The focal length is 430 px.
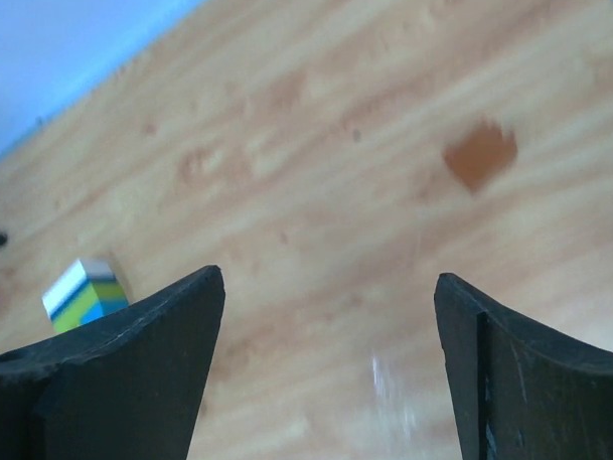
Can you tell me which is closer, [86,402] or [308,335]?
[86,402]

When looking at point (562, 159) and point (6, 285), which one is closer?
point (562, 159)

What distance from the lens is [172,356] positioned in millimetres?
111

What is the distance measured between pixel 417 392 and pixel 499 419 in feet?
0.832

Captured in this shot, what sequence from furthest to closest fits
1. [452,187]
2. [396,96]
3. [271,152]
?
[271,152] > [396,96] > [452,187]

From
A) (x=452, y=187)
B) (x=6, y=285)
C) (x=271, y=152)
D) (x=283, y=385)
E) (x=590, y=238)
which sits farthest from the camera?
(x=6, y=285)

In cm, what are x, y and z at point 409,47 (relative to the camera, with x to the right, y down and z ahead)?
(8.4, -14.8, 34.1)

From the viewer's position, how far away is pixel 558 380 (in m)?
0.058

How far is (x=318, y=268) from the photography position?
1.181 feet

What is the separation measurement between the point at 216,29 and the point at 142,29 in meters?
0.098

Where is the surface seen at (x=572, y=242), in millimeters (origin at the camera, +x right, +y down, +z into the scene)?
(182, 8, 279)

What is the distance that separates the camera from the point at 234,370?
15.26 inches

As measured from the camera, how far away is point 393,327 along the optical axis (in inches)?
12.95

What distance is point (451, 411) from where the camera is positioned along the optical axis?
0.305 metres

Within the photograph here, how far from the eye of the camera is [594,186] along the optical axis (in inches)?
10.85

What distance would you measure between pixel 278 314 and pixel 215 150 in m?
0.166

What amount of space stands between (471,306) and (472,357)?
0.012 meters

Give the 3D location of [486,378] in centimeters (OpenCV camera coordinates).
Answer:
(3.9, 3.2, 9.0)

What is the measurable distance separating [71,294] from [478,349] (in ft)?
1.424

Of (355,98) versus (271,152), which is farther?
(271,152)

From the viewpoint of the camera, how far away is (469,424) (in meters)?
0.104

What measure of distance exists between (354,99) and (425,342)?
20.4 centimetres

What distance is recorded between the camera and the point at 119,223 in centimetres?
46.3
